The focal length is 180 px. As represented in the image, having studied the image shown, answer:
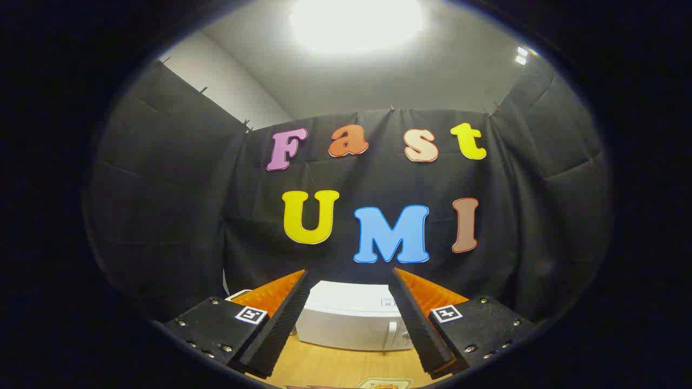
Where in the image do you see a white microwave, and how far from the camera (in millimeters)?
[351,316], 398 millimeters

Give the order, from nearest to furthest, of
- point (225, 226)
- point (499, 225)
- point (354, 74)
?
point (499, 225) → point (225, 226) → point (354, 74)

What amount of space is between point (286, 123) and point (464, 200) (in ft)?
3.833

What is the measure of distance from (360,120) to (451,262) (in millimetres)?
987

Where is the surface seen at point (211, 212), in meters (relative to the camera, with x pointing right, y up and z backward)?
(-0.786, -0.067, -0.773)

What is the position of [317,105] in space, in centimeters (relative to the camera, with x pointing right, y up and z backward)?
(-42.2, 140.6, -190.7)

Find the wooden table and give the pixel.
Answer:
(335, 368)

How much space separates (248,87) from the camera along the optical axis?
124.8cm

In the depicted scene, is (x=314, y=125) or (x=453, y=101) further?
(x=453, y=101)

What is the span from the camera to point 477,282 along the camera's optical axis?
0.618 m

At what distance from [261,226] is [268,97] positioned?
5.992 feet

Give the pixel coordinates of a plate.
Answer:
(385, 383)

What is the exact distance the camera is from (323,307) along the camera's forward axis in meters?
0.439

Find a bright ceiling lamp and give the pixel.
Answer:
(357,21)

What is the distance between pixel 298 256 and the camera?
794 millimetres

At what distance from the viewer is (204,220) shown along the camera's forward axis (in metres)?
0.717

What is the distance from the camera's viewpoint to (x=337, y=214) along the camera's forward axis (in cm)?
81.1

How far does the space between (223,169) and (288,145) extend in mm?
451

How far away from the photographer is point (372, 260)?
73.5 cm

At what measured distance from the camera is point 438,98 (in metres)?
1.590
